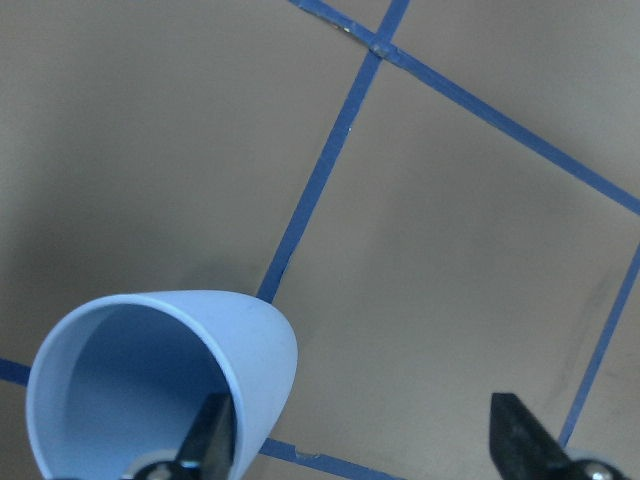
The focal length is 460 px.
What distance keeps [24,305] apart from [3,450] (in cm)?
6.7

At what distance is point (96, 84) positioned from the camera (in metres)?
0.21

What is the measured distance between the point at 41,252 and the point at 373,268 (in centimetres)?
16.5

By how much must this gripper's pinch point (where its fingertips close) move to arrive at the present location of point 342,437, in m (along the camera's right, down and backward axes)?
(-0.002, 0.054, -0.102)

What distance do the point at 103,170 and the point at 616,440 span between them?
37.4 centimetres

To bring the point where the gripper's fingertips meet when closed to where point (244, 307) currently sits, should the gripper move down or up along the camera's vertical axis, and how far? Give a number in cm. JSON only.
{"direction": "up", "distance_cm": 2.8}

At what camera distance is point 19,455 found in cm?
21.3

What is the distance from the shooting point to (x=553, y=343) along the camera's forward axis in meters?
0.30

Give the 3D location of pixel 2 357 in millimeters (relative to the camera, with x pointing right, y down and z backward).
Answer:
(-147, 54, -210)

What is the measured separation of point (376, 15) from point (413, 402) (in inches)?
8.70

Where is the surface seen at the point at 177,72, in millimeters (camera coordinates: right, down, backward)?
(-71, -80, -223)

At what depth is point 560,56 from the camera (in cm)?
28.5

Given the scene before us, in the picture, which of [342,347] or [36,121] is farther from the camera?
[342,347]

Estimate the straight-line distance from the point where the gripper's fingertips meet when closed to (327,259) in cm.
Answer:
10.4

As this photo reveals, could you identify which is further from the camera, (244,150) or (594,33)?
(594,33)

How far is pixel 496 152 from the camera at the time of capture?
0.28m

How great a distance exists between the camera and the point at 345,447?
0.866 feet

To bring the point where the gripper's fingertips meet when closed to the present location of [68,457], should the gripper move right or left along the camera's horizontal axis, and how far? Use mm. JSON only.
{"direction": "left", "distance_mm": 100}

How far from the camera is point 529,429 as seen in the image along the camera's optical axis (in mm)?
123

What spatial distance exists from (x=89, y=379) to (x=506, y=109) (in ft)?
0.85

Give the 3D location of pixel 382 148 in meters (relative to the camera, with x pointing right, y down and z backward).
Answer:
(0.032, -0.050, -0.256)

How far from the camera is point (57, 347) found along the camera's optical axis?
16.1cm

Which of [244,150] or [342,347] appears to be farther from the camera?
[342,347]

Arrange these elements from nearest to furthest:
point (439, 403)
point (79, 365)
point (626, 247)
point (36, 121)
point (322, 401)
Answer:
point (79, 365) → point (36, 121) → point (322, 401) → point (439, 403) → point (626, 247)

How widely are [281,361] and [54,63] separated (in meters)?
0.17

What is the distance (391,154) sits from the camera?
0.846 ft

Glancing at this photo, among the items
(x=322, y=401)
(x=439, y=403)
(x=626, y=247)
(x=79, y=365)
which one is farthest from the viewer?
(x=626, y=247)
